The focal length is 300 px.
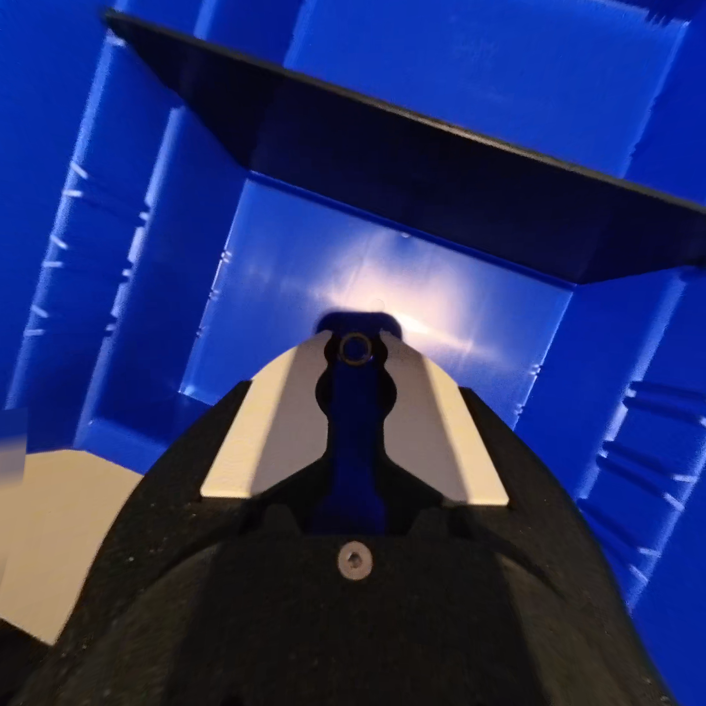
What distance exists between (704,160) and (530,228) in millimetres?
65

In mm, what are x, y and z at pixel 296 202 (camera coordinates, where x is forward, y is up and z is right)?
(156, 79, -30)

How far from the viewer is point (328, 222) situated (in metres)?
0.15

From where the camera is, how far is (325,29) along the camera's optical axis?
152 millimetres

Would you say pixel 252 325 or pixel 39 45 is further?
pixel 252 325

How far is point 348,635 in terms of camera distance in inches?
1.61

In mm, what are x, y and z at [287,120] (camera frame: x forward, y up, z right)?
(98, 77, -22)

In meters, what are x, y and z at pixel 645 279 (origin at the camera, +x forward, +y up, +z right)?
(0.110, 0.027, 0.108)

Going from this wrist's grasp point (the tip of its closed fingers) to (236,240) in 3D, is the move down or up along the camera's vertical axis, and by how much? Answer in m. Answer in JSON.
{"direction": "up", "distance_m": 0.050}

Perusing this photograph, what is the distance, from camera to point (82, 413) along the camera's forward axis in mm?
119

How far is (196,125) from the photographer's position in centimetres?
11.8

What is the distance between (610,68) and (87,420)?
28.3cm

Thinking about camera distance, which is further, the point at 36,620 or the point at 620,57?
the point at 36,620

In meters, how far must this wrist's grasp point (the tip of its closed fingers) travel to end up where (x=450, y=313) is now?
0.05

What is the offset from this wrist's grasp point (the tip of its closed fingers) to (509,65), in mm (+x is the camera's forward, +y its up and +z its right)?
(2, 130, 77)

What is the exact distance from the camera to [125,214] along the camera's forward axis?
10.6 centimetres

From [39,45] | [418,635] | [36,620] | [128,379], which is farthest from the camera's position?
[36,620]

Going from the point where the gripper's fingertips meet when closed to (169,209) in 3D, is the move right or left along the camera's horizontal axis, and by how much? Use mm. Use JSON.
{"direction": "left", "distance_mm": 74}

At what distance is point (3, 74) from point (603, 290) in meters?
0.20

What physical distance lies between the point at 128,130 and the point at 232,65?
44 millimetres

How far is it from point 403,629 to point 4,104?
139 mm

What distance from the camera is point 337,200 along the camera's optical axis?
0.504 feet

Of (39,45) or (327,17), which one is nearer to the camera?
(39,45)

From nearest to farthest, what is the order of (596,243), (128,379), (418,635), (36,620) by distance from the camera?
(418,635)
(596,243)
(128,379)
(36,620)

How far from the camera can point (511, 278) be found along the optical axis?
14.9cm

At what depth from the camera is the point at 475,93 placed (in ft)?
0.48

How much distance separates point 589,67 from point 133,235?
0.718ft
